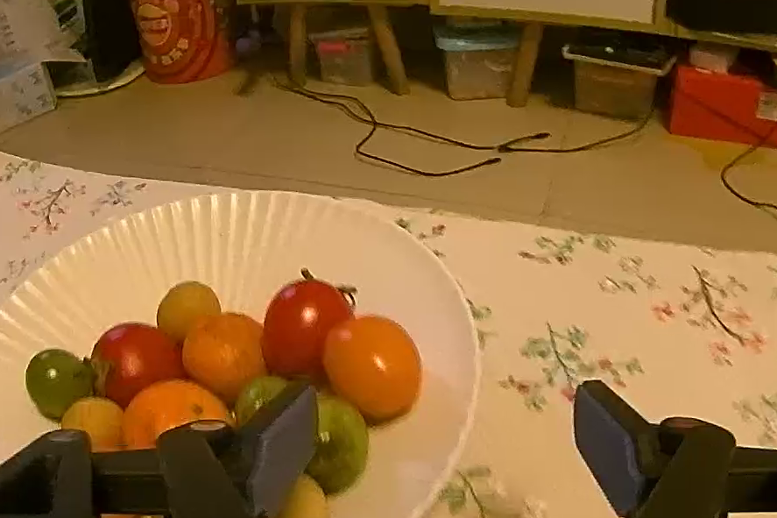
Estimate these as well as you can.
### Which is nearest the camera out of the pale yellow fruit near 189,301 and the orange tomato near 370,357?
The orange tomato is nearer the lens.

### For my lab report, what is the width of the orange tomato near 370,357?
I'd put it at 3.1 cm.

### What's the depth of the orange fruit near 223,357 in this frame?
It's 23.3 cm away.

